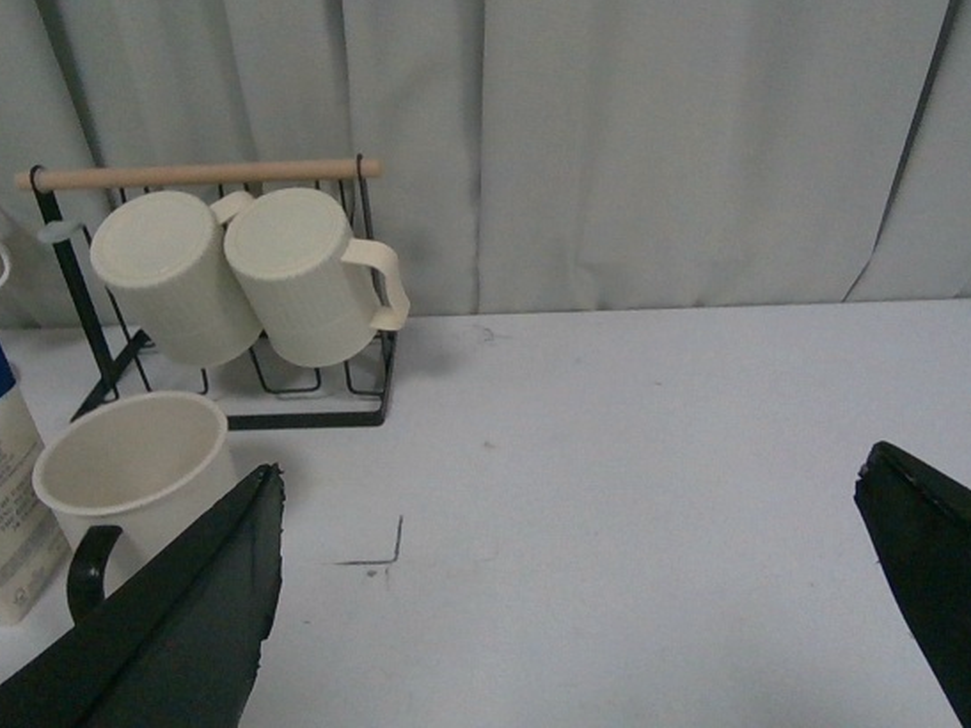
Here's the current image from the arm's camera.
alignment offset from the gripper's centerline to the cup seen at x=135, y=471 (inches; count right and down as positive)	(-8.4, 8.6)
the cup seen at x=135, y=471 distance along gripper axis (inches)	9.2
